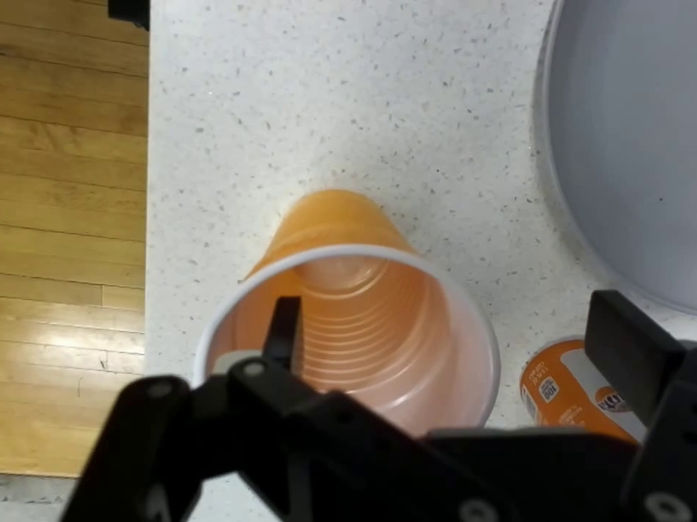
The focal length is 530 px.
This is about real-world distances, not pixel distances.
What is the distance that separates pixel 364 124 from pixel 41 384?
1357 millimetres

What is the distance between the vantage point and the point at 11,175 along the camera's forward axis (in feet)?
3.585

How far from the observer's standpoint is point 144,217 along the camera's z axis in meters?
1.149

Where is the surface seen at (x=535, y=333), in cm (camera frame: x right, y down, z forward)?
(10.6, 4.1, 30.0)

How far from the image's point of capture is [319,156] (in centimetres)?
25.1

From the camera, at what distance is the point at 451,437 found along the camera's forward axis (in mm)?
94

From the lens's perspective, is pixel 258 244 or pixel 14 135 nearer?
pixel 258 244

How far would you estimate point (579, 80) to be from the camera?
23.9cm

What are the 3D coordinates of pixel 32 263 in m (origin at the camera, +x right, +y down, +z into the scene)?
(-0.703, 0.006, 1.176)

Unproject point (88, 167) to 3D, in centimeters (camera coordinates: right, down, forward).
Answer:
(-53.9, -19.5, 109.6)

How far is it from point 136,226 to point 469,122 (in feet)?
3.435

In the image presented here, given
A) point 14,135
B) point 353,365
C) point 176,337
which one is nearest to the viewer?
point 353,365

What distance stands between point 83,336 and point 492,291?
121.2 cm

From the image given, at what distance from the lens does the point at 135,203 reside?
1136 millimetres

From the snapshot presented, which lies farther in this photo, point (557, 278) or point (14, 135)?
point (14, 135)

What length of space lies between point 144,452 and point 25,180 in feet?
3.977

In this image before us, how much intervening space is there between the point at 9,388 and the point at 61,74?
2.568 ft

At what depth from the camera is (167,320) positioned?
0.920 ft

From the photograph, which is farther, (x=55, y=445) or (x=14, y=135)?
(x=55, y=445)

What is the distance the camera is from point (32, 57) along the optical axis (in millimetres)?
1004

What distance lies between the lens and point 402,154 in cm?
25.3

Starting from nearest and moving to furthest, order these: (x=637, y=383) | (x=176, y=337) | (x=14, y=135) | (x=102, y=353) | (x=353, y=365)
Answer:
(x=637, y=383) < (x=353, y=365) < (x=176, y=337) < (x=14, y=135) < (x=102, y=353)

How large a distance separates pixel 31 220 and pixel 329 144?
1.113 metres
